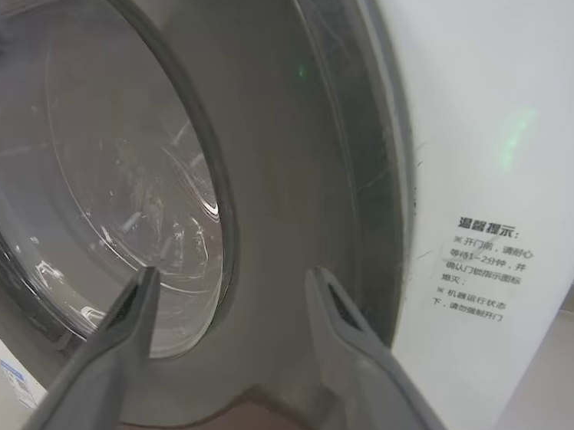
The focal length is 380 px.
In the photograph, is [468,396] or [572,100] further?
[468,396]

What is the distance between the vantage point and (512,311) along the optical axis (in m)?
0.176

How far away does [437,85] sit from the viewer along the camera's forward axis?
15.2 centimetres

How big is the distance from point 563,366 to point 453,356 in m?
0.774

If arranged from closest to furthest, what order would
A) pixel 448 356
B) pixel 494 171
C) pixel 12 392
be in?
1. pixel 494 171
2. pixel 448 356
3. pixel 12 392

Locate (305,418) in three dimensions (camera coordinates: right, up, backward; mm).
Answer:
(8, -104, -195)

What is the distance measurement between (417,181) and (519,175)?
3.5cm

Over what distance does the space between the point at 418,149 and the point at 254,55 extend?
0.078 m

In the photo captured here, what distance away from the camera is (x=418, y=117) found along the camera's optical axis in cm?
15.9

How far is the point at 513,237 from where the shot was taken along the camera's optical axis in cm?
16.4

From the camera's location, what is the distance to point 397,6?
5.74 inches

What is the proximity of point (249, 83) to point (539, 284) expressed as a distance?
0.458 feet

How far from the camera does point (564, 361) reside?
2.631 ft

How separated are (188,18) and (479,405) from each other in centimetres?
21.9

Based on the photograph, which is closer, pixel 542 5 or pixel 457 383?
pixel 542 5

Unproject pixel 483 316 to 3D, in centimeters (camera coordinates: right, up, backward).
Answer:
(8.4, -4.4, -18.1)

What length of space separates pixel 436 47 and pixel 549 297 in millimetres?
108

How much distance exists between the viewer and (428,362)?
20.1 centimetres

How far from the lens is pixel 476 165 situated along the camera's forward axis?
15.8 cm

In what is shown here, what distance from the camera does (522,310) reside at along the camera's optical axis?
174 mm

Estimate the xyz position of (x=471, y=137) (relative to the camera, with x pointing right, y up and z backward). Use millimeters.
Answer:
(68, 29, -155)

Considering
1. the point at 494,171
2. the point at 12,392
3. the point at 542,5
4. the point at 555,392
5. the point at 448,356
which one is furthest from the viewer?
the point at 555,392
